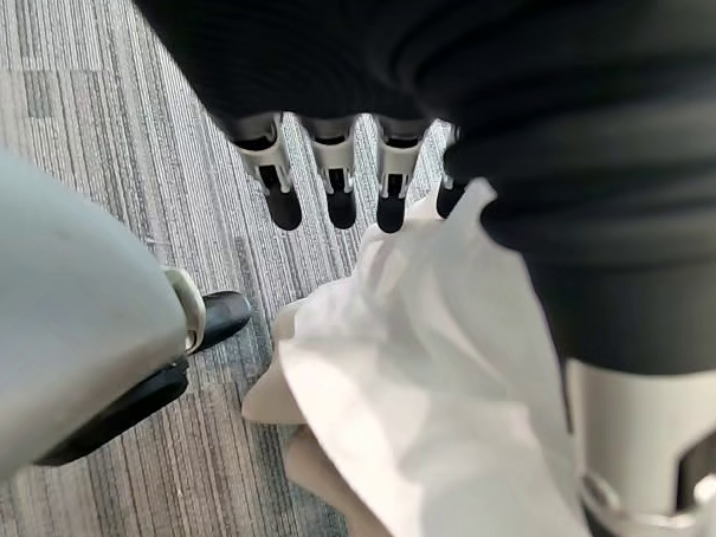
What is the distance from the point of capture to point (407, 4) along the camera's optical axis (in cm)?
5.4

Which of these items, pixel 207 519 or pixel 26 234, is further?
pixel 207 519

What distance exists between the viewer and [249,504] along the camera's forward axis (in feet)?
1.780

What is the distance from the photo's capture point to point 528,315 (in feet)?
0.450

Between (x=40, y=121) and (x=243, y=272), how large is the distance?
38.0cm

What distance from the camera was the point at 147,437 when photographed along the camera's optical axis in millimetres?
524

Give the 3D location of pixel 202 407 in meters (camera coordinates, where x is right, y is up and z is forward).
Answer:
(-0.239, -0.215, 0.549)

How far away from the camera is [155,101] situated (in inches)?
24.48

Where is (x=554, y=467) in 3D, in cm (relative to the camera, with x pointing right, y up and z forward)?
(7.3, -7.4, 12.9)

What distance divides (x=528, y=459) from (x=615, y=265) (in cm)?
11.3

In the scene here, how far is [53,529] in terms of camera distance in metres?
0.477

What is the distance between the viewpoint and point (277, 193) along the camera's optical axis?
5.90 inches

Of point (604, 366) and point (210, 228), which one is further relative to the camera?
point (210, 228)

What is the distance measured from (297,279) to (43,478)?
445mm

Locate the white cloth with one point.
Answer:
(427, 374)

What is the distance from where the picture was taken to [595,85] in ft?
0.154

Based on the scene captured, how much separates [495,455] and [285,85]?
0.488 feet

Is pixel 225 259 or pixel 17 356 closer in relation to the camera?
pixel 17 356
